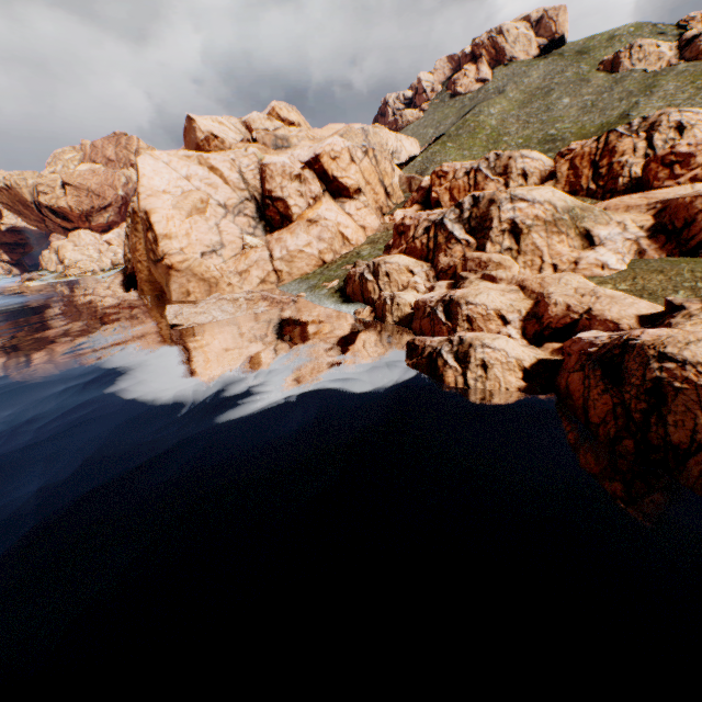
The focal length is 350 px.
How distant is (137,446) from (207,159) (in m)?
52.4

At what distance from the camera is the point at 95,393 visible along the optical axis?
21.0 meters

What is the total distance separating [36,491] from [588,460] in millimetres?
19950

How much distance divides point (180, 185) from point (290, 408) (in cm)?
4843

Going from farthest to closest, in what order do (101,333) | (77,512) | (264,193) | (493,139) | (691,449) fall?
1. (493,139)
2. (264,193)
3. (101,333)
4. (77,512)
5. (691,449)

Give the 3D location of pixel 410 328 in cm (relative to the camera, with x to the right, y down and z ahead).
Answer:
(463, -174, 2716)

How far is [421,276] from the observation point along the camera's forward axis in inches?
1222

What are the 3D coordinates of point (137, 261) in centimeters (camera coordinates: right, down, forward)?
(-3092, -1296, 5088)

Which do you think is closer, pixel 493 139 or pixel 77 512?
pixel 77 512

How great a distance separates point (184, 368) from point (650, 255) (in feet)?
108

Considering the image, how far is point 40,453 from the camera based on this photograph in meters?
15.5

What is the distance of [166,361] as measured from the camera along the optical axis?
2514 cm

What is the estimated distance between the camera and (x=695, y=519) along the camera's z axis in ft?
31.6

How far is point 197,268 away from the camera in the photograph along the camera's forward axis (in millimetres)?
45938

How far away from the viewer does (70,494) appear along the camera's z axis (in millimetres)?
12750

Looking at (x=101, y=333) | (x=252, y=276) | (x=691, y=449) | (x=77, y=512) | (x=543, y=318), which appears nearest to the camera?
(x=691, y=449)

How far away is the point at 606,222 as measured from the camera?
1042 inches

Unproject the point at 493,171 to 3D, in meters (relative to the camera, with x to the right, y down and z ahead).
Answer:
(20.78, -26.23, 51.34)

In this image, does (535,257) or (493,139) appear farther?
(493,139)

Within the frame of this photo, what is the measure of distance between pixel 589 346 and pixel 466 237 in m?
17.1

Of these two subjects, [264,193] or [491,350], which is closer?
[491,350]

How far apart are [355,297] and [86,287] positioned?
6132 cm

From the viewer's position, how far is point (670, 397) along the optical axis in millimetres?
11031
